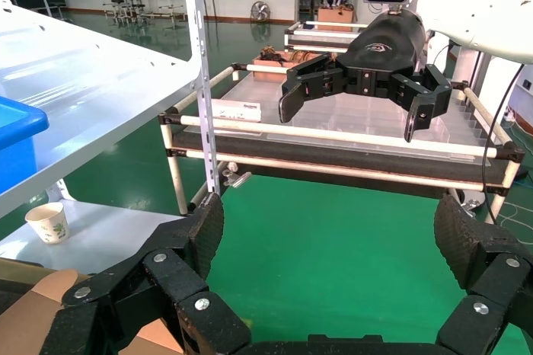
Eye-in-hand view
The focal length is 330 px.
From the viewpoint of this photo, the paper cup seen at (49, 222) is seventy-seven centimetres away.
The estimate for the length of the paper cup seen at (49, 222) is ten centimetres.
